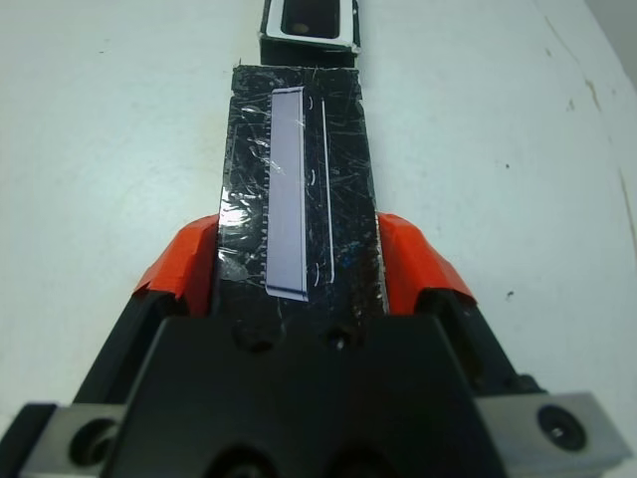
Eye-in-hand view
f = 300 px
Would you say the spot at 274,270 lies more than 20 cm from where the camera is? no
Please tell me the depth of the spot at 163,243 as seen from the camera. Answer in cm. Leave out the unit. 12.6
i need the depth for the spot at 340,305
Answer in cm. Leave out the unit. 9.9
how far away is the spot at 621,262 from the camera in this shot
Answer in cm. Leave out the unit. 14.1
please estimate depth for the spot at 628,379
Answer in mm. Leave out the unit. 119
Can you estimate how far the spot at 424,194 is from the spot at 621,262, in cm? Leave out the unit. 10.1
